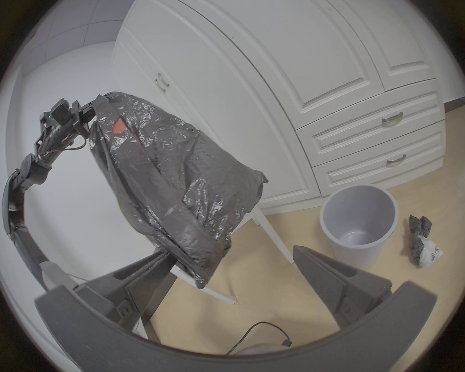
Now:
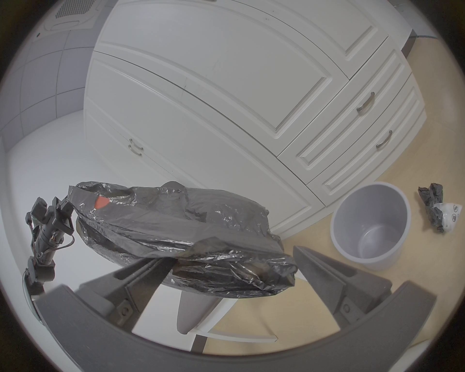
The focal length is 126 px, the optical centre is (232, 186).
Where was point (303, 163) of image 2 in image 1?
[317, 145]
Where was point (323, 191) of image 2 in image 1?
[325, 181]
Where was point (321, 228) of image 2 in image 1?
[309, 214]
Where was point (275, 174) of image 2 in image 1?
[288, 146]
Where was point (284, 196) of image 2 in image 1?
[288, 170]
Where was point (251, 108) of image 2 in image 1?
[288, 77]
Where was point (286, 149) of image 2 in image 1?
[306, 126]
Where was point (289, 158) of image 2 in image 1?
[306, 136]
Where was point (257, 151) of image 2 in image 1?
[279, 118]
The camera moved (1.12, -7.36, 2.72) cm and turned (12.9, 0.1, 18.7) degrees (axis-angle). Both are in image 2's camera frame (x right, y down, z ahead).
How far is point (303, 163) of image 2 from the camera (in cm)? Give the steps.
Match in image 1: (317, 145)
Lens distortion: too large to triangulate
Estimated depth ≈ 44.6 cm
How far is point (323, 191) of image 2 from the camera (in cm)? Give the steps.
Match in image 1: (325, 181)
Lens distortion: too large to triangulate
Estimated depth ≈ 49.1 cm
